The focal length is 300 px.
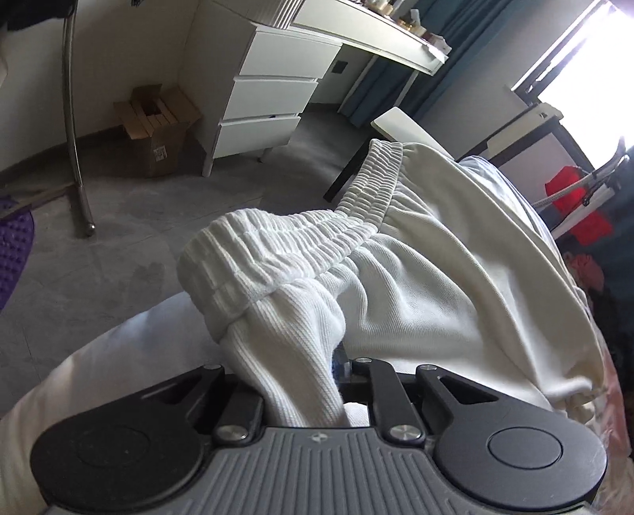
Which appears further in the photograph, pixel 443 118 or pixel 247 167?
pixel 443 118

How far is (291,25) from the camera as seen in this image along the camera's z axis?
62.8cm

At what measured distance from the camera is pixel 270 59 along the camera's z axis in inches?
27.82

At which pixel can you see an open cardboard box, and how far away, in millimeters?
(159, 127), 788 millimeters

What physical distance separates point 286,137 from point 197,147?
389mm

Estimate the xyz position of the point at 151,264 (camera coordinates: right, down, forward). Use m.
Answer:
(-0.518, -0.035, 0.815)

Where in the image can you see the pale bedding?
(99, 376)

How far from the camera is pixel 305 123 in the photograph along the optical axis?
157.7cm

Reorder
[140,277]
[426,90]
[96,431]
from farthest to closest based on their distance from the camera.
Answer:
[426,90] > [140,277] > [96,431]

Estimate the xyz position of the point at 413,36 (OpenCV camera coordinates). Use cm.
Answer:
(41.1, -103.3, 91.5)

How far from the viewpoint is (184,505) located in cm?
3.6

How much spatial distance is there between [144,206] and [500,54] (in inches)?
77.67

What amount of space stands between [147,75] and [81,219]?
1.994 feet

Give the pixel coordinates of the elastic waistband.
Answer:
[277,246]

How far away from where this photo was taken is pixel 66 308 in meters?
0.620

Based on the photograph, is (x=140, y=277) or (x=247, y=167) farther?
(x=247, y=167)

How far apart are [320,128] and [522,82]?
130.8 centimetres

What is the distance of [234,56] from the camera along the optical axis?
2.205ft

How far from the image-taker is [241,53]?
2.133 ft

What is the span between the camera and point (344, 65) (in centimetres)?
144.5
